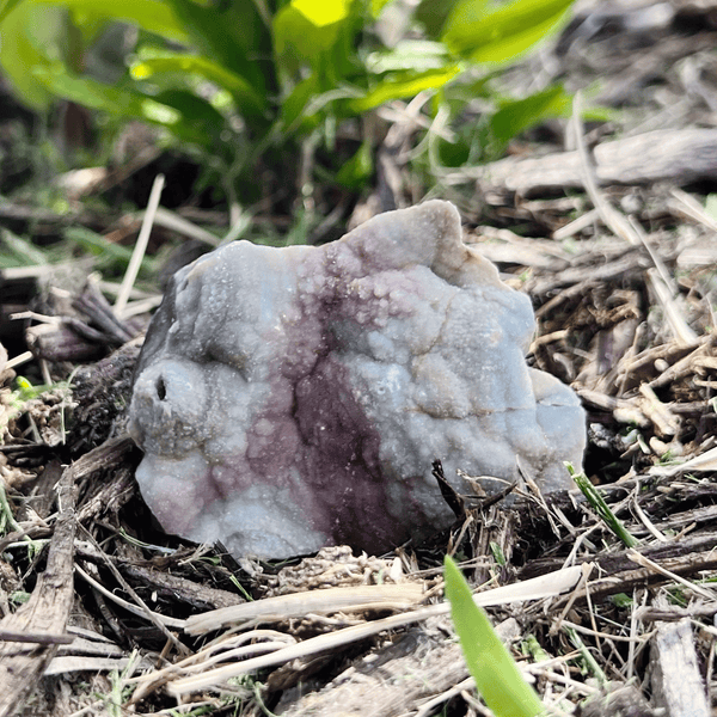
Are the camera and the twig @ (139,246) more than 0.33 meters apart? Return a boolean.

False

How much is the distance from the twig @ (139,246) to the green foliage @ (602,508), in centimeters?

Approx. 11.6 centimeters.

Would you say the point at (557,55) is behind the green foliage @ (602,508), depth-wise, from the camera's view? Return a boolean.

True

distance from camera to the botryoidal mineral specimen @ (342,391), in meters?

Approx. 0.166 meters.

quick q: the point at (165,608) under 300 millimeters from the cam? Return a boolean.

True

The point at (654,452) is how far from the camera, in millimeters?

Approx. 172 millimeters.

